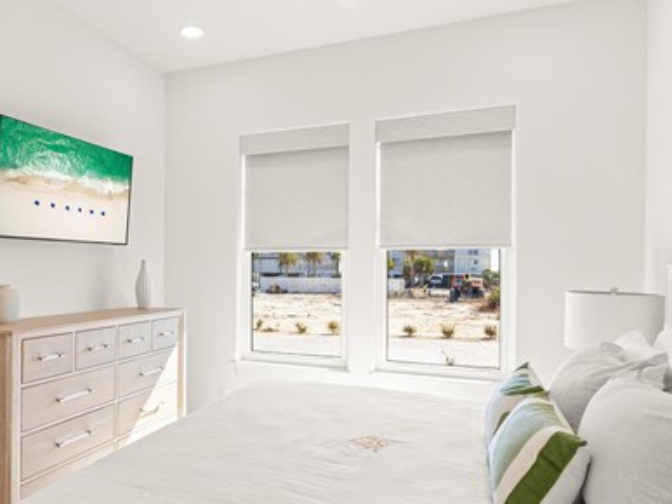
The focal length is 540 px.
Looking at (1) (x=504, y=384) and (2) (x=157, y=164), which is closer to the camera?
(1) (x=504, y=384)

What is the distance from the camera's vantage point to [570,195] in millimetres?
3510

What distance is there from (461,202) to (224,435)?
238 centimetres

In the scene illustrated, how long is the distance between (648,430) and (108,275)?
3193 millimetres

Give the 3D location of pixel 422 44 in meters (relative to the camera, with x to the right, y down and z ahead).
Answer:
(0.54, -1.35, 3.75)

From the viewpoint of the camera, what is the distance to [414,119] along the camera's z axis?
3761 mm

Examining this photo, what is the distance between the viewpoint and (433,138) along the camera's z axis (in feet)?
12.3

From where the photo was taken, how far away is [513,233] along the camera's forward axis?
3.62 meters

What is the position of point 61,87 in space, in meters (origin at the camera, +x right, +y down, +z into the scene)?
(-1.68, -1.01, 3.14)

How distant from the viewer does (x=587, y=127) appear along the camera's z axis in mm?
3499

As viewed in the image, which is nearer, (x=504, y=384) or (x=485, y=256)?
(x=504, y=384)

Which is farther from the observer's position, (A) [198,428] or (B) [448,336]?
(B) [448,336]

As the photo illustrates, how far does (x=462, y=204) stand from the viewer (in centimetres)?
370

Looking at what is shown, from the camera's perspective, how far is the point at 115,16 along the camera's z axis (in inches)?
129

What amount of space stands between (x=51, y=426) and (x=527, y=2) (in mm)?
3526

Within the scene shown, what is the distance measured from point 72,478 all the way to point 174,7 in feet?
9.15

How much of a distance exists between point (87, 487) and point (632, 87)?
349 cm

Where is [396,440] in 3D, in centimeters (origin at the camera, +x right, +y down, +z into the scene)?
(21, 67, 195)

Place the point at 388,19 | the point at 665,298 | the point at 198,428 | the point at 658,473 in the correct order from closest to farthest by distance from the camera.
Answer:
the point at 658,473, the point at 198,428, the point at 665,298, the point at 388,19

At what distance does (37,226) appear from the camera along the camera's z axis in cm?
277

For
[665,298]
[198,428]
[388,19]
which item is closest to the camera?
[198,428]

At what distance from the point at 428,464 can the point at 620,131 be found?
2.56 m

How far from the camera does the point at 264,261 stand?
4.14m
